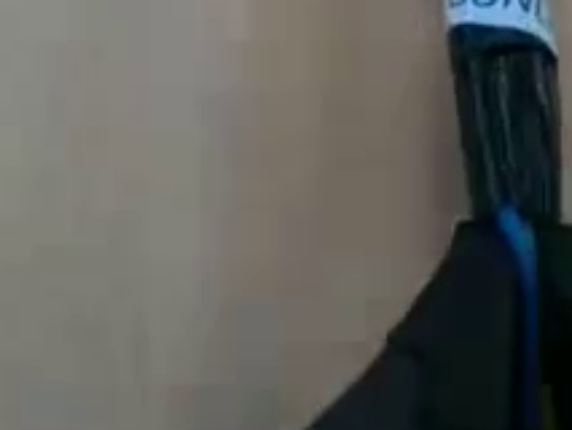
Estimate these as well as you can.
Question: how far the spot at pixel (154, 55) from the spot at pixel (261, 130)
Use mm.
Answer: 17 mm

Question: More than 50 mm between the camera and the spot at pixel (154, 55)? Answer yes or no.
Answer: Yes

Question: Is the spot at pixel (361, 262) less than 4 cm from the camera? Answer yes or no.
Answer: No

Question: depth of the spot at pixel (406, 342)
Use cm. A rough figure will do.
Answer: 8 cm

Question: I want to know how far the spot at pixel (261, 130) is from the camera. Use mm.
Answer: 113 mm

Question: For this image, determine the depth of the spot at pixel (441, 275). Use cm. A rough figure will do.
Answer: 9 cm

